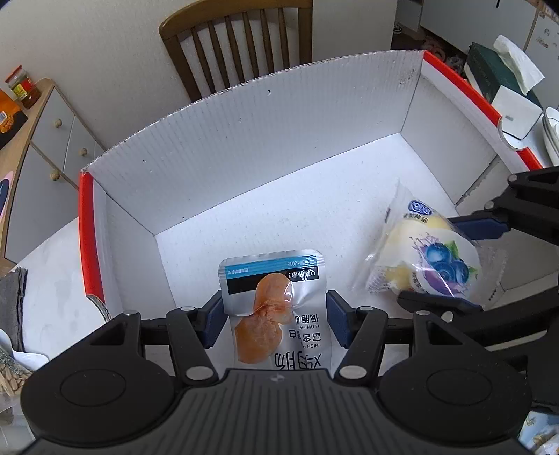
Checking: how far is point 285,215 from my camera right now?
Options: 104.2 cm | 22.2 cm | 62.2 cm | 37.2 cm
22.2 cm
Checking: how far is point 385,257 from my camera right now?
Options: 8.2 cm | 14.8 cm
14.8 cm
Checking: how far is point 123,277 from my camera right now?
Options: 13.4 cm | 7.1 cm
13.4 cm
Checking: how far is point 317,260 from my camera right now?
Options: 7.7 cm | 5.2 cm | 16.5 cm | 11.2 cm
16.5 cm
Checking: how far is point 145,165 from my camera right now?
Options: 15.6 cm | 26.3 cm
15.6 cm
